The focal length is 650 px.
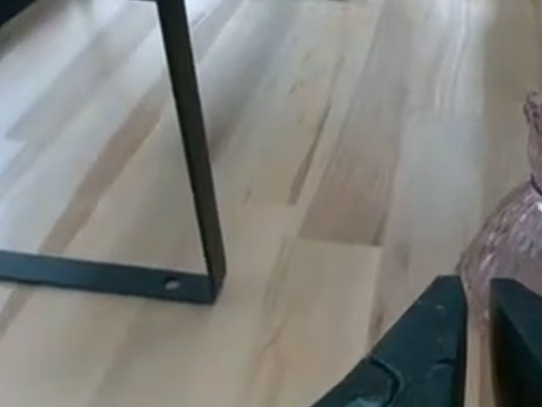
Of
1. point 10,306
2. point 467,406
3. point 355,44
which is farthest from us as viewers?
point 355,44

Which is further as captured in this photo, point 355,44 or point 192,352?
point 355,44

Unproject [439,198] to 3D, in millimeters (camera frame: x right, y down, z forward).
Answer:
(83, -3, 310)

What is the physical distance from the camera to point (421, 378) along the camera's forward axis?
0.07m

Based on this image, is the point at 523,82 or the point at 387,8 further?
the point at 387,8

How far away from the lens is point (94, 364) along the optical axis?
0.837 ft

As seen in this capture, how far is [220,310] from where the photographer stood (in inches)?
10.60

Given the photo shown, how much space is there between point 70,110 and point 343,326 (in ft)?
0.71

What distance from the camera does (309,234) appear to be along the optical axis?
29.9 cm

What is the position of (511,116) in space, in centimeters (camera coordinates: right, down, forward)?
(14.0, -5.1, 36.0)

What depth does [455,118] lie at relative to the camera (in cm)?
36.2

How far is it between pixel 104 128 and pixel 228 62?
94 millimetres

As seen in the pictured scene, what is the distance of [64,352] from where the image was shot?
10.28 inches

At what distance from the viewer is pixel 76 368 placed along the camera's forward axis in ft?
0.83

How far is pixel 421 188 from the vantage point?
1.038 feet

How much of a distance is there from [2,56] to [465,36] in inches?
11.79

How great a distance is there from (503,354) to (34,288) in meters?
0.24

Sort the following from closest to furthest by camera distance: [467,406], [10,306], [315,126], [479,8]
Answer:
1. [467,406]
2. [10,306]
3. [315,126]
4. [479,8]

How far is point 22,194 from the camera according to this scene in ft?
1.11

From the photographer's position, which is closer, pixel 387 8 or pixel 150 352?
pixel 150 352

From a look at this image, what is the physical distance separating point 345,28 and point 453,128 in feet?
0.46

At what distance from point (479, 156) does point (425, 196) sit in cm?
4.6

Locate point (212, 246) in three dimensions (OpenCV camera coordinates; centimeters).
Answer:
(-2.1, 1.6, 25.7)
